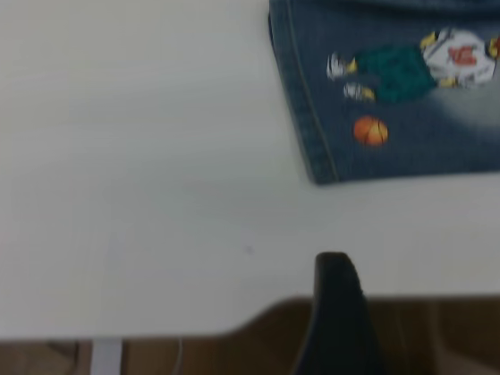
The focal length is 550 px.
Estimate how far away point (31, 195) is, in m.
0.386
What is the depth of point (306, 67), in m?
0.429
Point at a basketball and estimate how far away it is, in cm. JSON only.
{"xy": [370, 131], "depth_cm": 39.8}
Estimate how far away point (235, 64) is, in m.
0.438
